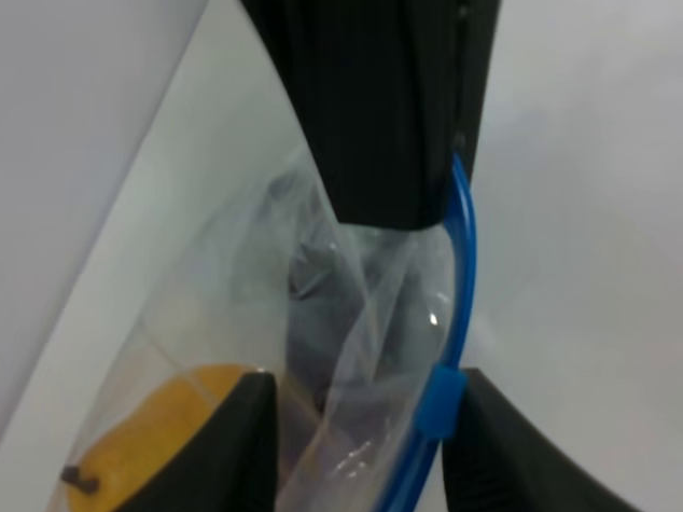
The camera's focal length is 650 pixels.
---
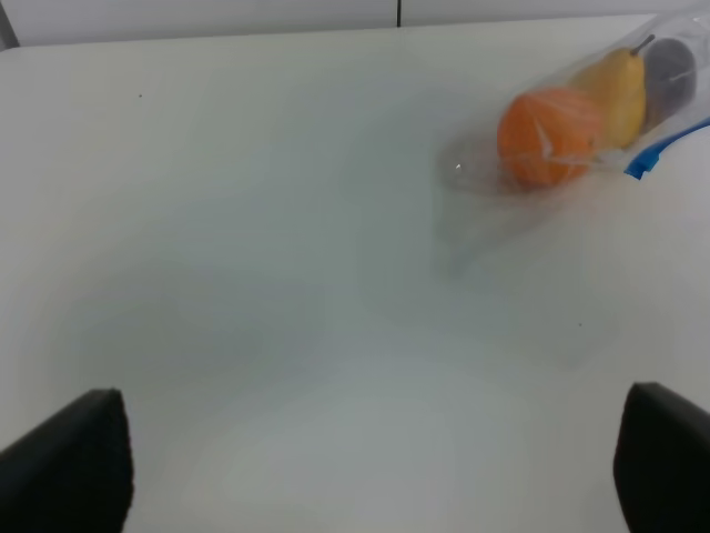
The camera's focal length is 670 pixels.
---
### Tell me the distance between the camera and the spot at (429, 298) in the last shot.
~415 mm.

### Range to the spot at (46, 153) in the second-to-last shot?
~396 mm.

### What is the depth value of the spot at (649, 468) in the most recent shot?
~105 mm.

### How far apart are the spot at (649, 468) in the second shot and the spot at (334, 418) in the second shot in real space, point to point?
~266 mm.

